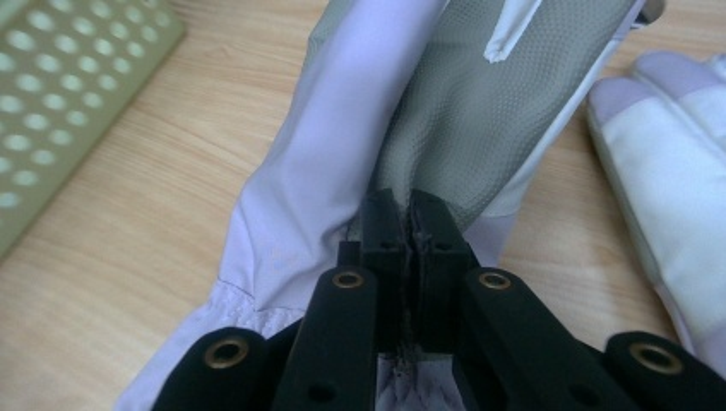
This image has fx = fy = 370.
Going by depth from the camera, is the point at (252,290) the nearer one relative to the basket at (69,88)? yes
Going by depth from the camera, is the point at (175,91) the nearer one relative to the point at (701,266)? no
Going by depth from the camera, is the point at (447,244) the nearer one relative to the point at (680,148)? yes
Camera distance of the point at (675,230)? Reply in plain English. As far as I can tell, the point at (675,230) is 5.4 inches from the camera.
Work out how far the point at (630,319) is from the camera's viewpoint. Reply in plain English. Along the camera's viewing axis, the point at (630,319) is 6.1 inches out.
